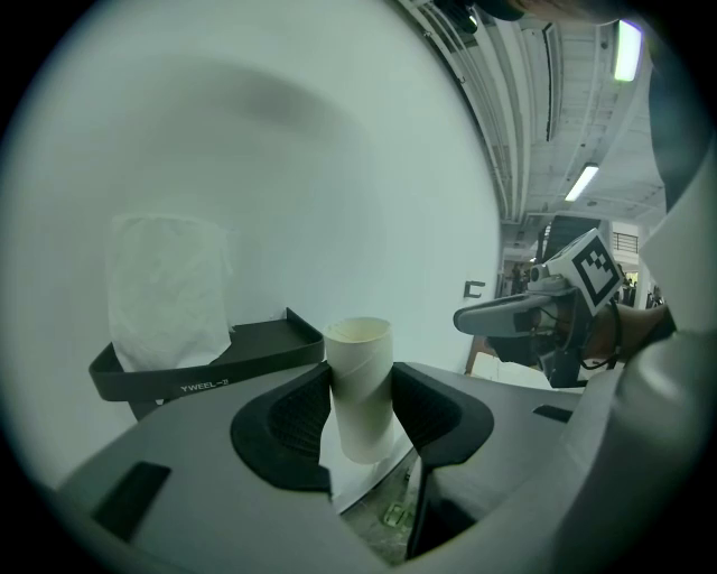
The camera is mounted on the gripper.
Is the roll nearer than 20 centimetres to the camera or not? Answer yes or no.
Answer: Yes.
